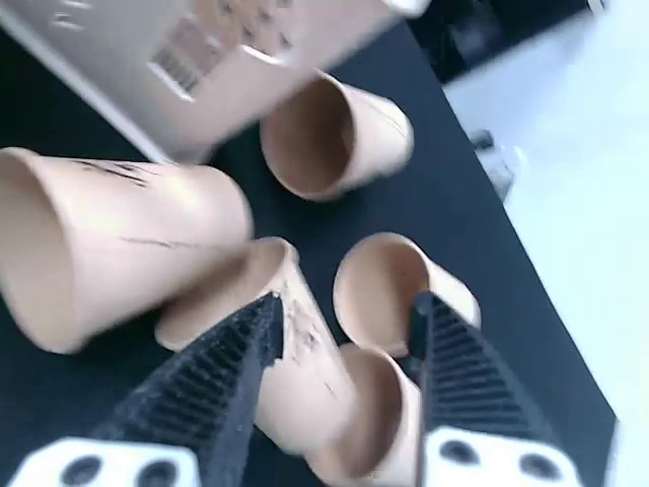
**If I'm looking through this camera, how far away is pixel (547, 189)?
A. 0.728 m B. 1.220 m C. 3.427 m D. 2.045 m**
B

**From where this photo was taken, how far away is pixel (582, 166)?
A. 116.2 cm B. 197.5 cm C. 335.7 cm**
A

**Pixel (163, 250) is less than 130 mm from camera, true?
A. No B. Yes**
A

